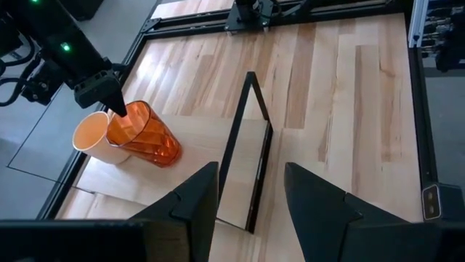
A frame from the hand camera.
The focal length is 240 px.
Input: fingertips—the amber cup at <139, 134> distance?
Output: 0.309 m
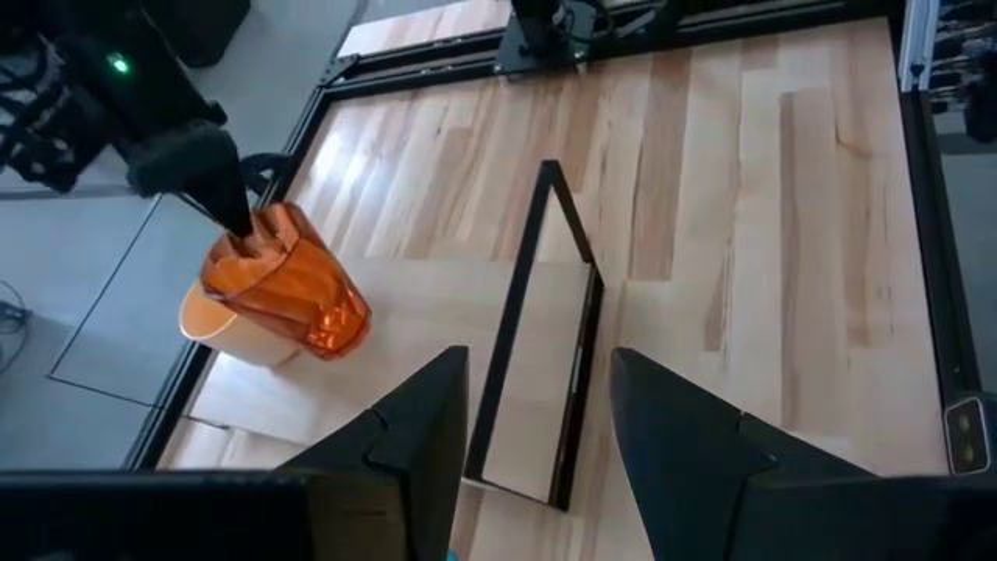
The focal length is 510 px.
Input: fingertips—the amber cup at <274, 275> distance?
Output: 0.288 m
